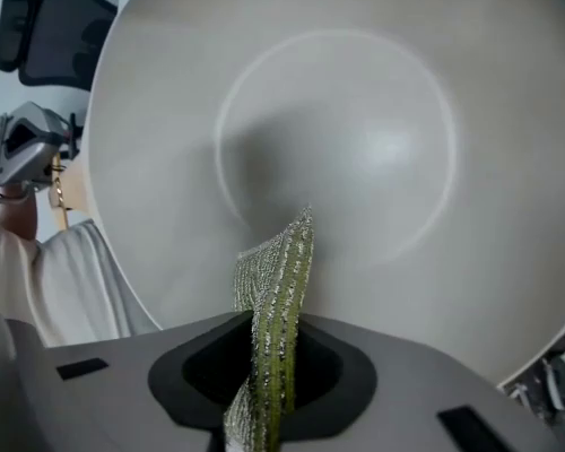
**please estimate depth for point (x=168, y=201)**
I'd estimate 13.5 cm.

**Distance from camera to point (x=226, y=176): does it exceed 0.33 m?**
no

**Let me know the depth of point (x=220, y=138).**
15.6 cm, roughly.

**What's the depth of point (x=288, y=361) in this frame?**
7.2 cm or so.

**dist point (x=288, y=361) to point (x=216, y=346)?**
It's about 3.7 cm.

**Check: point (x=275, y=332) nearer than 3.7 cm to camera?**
no

